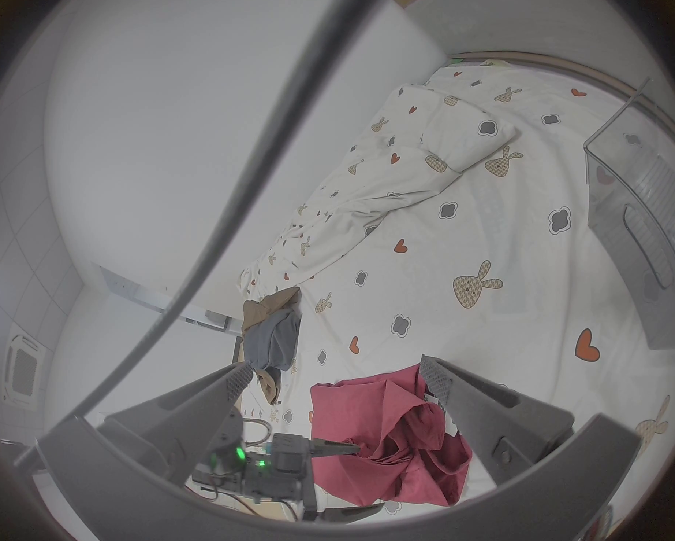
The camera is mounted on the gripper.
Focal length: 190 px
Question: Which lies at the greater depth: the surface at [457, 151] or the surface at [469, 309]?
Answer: the surface at [457, 151]

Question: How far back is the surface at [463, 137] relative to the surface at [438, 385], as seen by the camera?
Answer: 23.5 centimeters

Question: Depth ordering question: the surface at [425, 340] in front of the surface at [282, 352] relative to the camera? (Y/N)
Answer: Y

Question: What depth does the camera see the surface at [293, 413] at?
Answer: 53.4 centimeters

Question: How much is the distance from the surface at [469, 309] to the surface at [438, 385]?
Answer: 25.9 centimeters

